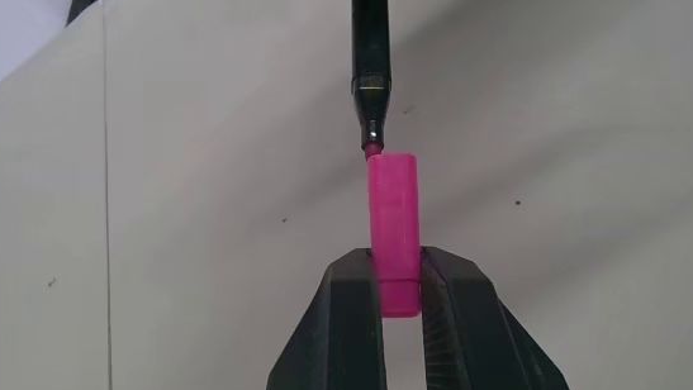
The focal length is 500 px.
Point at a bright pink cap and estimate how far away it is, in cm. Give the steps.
Location: (392, 171)
Opposite edges: (391, 155), (398, 317)
Span in pixels = √((398 − 391)² + (317 − 155)²) = 162 px
Actual span ≈ 3.3 cm
Depth = focal length × actual span ÷ span in pixels = 500 × 3.3 ÷ 162 = 10.2 cm
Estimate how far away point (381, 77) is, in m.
0.12
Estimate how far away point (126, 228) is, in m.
0.31
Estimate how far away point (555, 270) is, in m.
0.17
